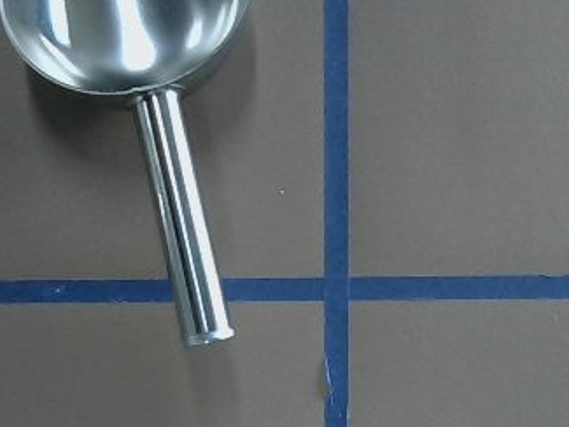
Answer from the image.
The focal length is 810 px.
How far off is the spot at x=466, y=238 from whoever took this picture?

34.2 centimeters.

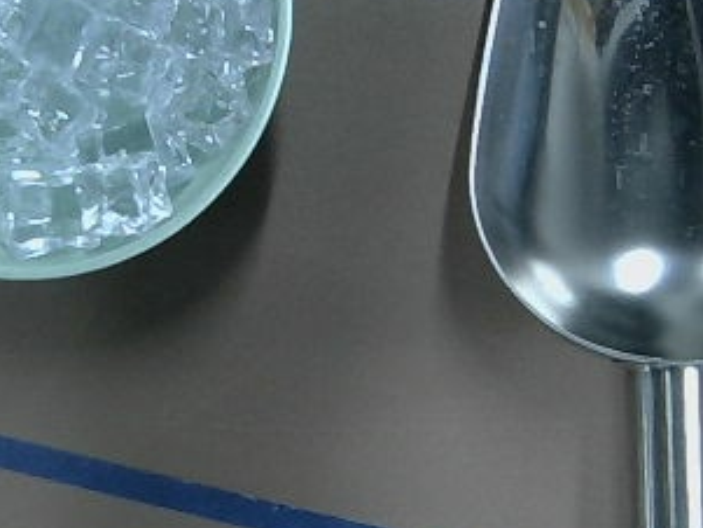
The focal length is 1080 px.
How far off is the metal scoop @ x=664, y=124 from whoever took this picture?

29.2 centimeters.

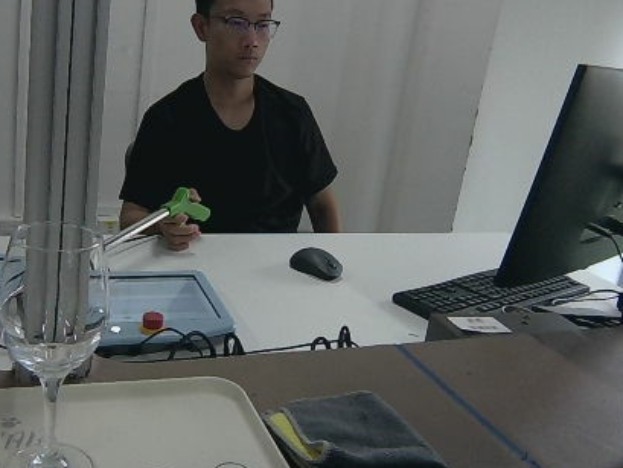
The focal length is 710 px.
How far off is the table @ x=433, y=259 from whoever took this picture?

154.2 centimeters.

